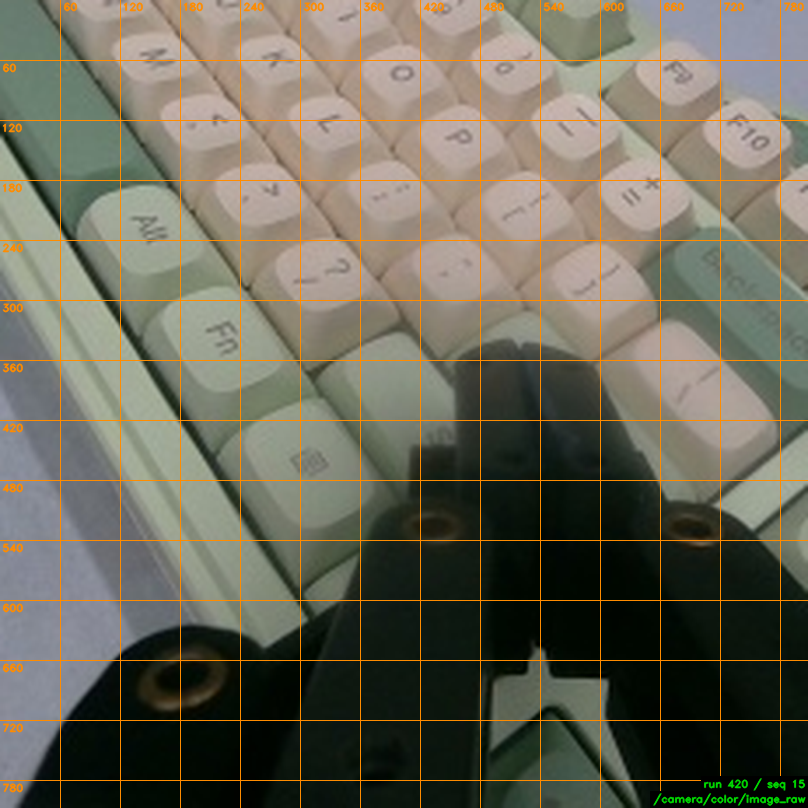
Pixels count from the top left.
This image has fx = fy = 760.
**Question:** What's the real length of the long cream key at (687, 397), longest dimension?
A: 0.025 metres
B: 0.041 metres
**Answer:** A

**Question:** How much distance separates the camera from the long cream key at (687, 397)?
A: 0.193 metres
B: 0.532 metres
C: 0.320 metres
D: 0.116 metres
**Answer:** D

